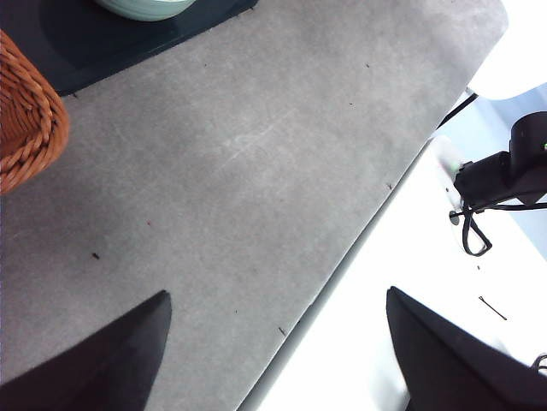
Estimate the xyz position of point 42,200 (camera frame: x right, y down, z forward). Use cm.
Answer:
(-15.9, -0.4, 26.2)

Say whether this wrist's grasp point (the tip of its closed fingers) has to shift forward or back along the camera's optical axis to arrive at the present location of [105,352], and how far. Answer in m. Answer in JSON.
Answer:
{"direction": "back", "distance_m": 0.038}

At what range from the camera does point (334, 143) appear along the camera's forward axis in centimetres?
42.5

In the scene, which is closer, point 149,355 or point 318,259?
point 149,355

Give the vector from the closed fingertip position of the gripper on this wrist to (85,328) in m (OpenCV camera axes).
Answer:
(-0.128, 0.050, 0.131)

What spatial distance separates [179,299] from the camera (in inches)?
11.47

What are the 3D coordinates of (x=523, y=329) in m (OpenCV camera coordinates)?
(0.319, 0.161, 0.511)

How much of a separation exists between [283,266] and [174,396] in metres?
0.133

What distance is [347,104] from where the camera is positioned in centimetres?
45.5

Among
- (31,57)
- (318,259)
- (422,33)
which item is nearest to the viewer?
(31,57)

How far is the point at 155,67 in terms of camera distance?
335 millimetres

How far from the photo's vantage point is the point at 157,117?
0.323 m

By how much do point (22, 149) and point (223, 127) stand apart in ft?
0.579

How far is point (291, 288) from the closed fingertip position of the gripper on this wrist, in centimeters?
22.6

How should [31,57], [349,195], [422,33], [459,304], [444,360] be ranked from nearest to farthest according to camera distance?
[444,360] → [31,57] → [349,195] → [459,304] → [422,33]

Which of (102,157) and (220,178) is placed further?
(220,178)

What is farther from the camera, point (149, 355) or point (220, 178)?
point (220, 178)

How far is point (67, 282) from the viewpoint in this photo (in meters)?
0.257

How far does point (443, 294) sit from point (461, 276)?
0.044 m

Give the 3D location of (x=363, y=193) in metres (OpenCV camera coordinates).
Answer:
(0.092, -0.013, 0.428)

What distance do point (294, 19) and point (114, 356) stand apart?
44.0 cm

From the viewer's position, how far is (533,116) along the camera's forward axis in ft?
1.463

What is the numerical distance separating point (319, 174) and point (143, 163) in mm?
176

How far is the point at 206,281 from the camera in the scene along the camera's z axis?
306 millimetres

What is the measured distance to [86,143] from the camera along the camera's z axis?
0.287m

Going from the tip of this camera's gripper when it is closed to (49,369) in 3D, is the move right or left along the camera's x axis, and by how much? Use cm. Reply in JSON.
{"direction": "left", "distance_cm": 4.7}

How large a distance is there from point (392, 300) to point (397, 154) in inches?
15.37
